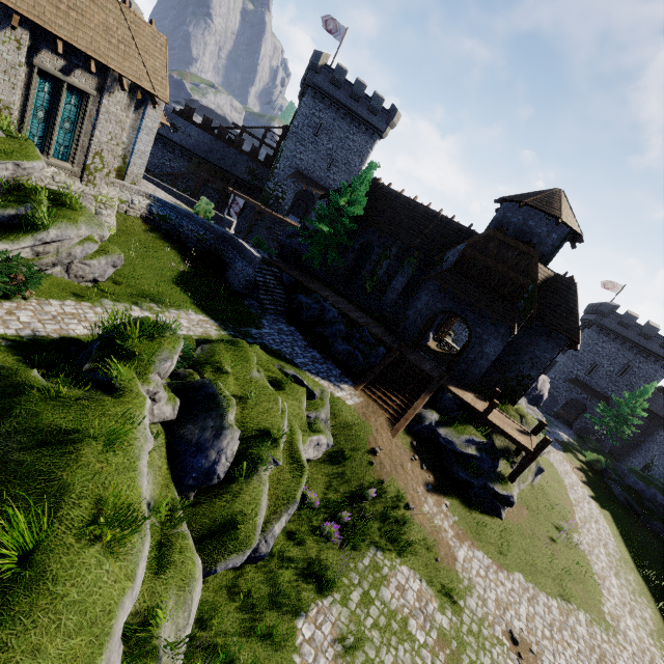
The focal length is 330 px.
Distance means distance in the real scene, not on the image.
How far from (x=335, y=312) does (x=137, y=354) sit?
13716mm

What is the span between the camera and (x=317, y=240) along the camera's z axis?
25.3 m

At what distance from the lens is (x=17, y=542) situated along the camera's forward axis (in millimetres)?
4641

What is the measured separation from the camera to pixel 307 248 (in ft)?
86.1

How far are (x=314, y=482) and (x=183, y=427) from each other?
6071mm

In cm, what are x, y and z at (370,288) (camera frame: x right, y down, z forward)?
(318, -352, 2717)

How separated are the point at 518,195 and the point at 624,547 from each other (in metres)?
25.6

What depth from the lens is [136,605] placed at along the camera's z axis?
648 centimetres

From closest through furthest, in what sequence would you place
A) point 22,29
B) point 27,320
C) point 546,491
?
point 27,320 → point 22,29 → point 546,491

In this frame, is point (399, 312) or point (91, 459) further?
point (399, 312)

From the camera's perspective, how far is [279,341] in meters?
18.3

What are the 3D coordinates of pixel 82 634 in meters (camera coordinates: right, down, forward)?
(-3.31, 4.01, 4.40)

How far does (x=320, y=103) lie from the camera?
38.2 m

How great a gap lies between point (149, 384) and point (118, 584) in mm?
4569

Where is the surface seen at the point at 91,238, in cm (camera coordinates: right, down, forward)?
(-931, -364, 1288)

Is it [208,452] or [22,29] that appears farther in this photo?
[22,29]

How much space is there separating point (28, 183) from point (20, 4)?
6.93 metres

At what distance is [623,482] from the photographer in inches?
1287

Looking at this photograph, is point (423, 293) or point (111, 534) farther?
point (423, 293)

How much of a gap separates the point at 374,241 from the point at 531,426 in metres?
17.5

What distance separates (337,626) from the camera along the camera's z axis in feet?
30.4

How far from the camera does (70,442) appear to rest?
5.83 meters

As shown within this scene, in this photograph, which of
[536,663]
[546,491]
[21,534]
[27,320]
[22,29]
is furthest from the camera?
[546,491]
